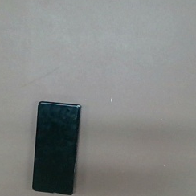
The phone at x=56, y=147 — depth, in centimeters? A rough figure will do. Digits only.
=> 53
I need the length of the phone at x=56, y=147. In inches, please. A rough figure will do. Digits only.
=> 6
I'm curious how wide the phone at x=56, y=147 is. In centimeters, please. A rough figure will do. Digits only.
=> 7
